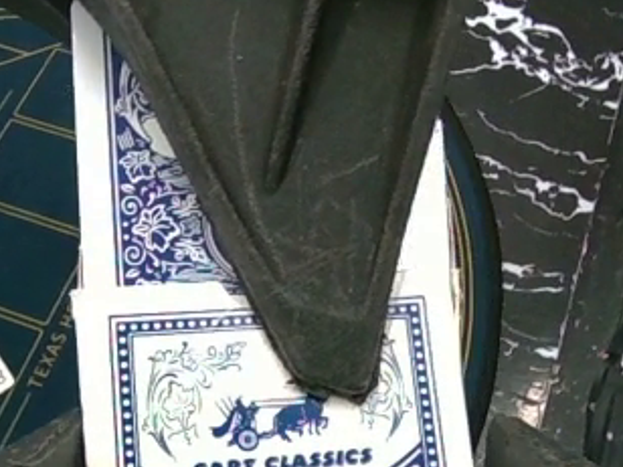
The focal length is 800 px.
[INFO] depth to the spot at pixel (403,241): 14 cm.
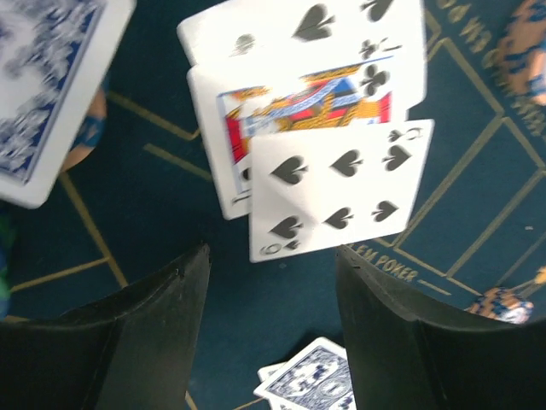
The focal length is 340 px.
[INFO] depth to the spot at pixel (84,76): 8 cm.
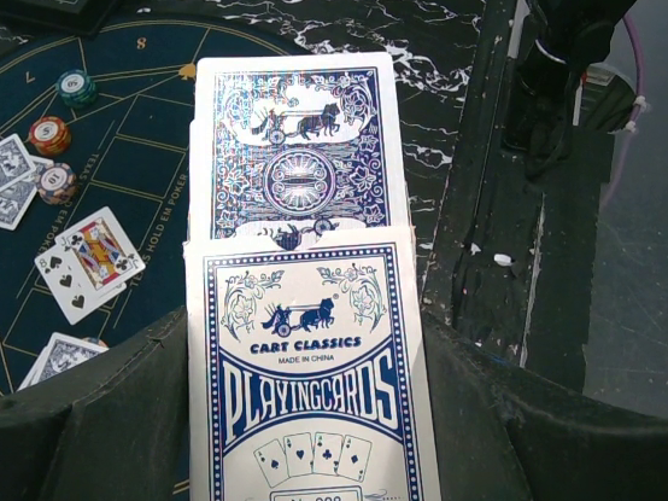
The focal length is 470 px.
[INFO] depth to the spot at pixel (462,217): 50 cm.
